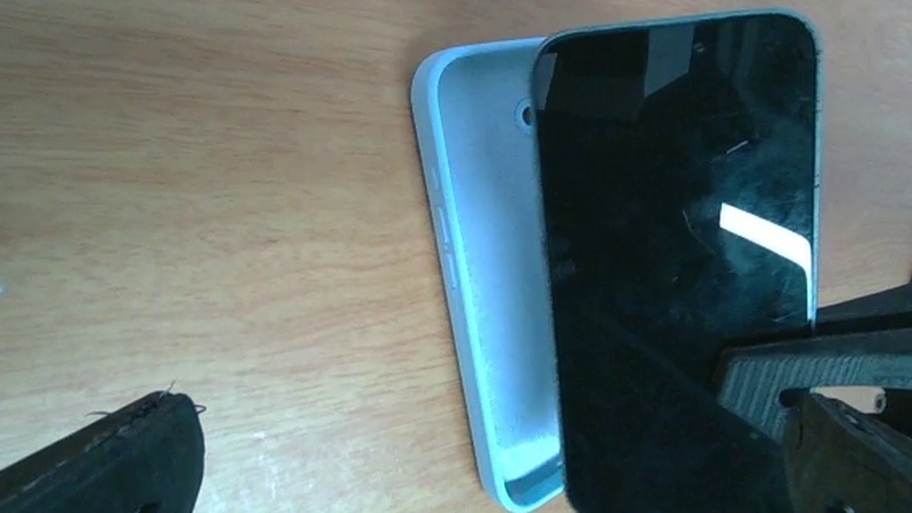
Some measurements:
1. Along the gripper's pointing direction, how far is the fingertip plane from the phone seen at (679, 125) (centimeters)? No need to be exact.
8
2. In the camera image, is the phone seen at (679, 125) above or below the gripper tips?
above
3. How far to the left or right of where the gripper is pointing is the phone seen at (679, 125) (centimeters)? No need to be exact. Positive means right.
5
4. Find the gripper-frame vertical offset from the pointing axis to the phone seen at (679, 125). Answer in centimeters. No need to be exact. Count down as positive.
-2
